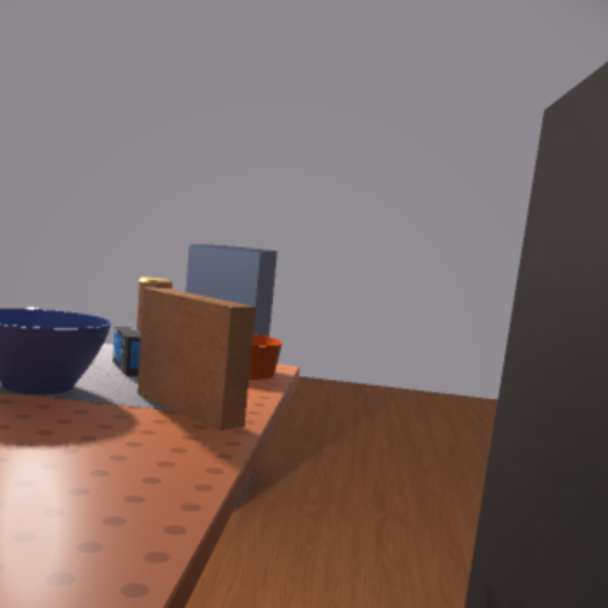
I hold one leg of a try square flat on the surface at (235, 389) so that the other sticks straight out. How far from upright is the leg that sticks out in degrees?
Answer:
90 deg.
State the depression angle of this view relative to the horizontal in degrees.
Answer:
5 deg.
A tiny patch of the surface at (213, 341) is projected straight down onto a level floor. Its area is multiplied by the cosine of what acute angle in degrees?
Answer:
90 deg.
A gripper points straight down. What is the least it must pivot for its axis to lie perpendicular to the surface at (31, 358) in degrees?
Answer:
63 deg.
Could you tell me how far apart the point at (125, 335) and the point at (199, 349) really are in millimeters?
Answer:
253 millimeters.
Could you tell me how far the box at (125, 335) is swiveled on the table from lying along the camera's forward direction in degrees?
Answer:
26 deg.
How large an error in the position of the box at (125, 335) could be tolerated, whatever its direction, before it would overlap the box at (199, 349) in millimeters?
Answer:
100 millimeters.
